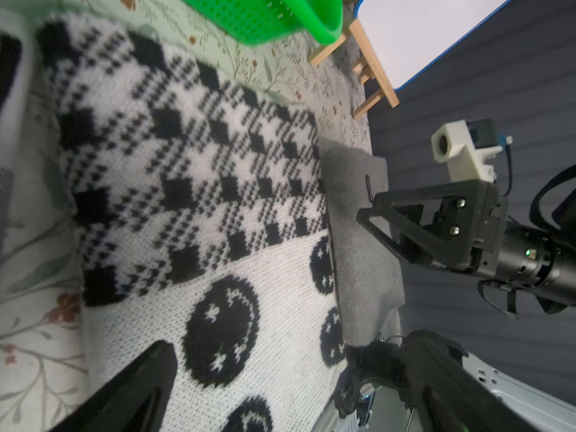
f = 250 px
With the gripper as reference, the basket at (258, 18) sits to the left.
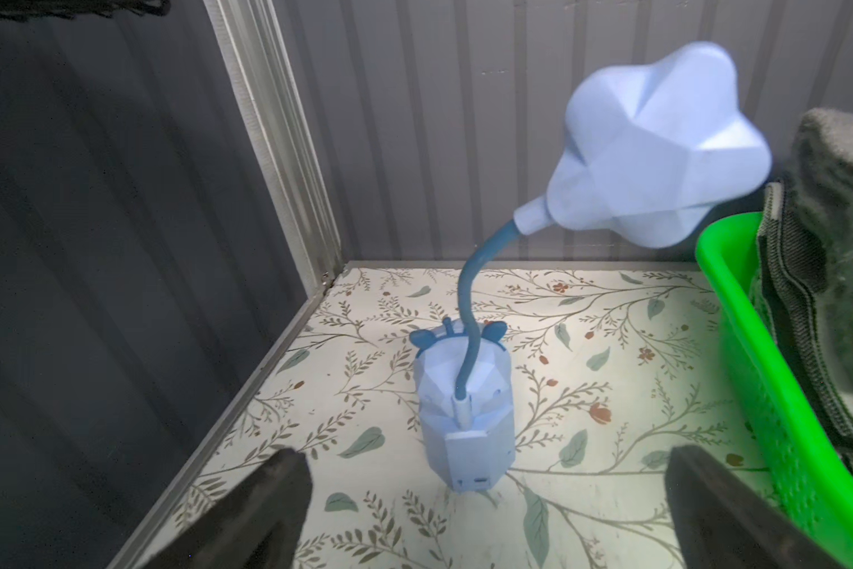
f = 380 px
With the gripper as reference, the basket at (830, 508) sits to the right.
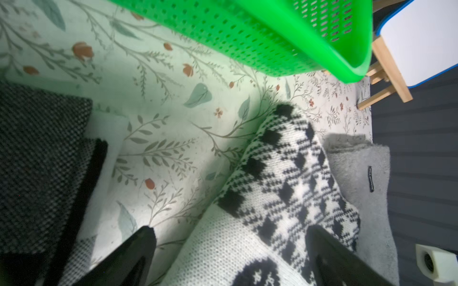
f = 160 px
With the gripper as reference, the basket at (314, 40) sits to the right.
